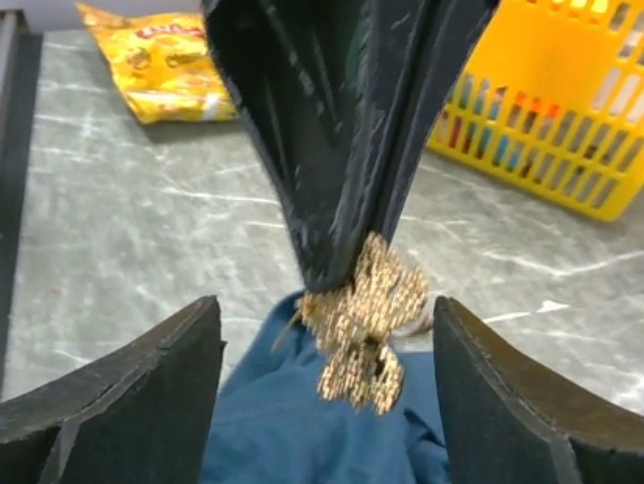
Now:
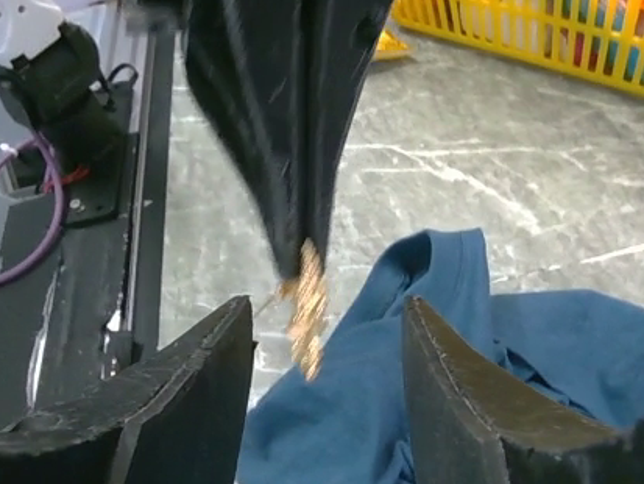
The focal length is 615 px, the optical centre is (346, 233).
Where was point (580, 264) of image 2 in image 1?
hidden
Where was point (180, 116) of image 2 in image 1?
[43, 146]
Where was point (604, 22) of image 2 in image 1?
[481, 111]
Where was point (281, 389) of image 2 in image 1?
hidden
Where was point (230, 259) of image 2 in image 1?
[96, 304]
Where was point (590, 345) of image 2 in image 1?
hidden
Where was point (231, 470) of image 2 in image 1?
on the gripper
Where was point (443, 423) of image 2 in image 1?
on the gripper
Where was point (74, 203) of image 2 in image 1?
out of view
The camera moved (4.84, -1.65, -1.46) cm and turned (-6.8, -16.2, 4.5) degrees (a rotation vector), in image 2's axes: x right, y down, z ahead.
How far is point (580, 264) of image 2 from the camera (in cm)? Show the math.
Same point in image 1: hidden, so can't triangulate
Depth ≈ 45.8 cm
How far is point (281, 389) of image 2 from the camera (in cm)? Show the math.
Same point in image 1: hidden, so can't triangulate
Depth ≈ 32.5 cm
